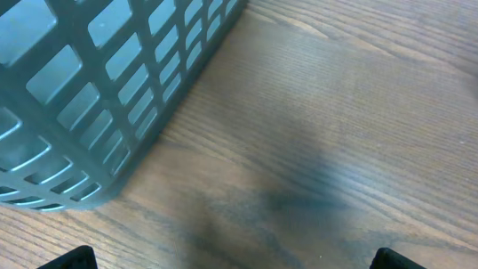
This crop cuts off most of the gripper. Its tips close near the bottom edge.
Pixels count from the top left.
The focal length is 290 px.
Relative to the claw's center line in the wrist camera, how far up or down is the grey basket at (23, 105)? No need to be exact. Answer: 4 cm up
Left or right of the claw is the grey basket? Answer: left
How far ahead of your fingertips is the grey basket, counting only the way the gripper faces? No need to be exact. Answer: 3 cm
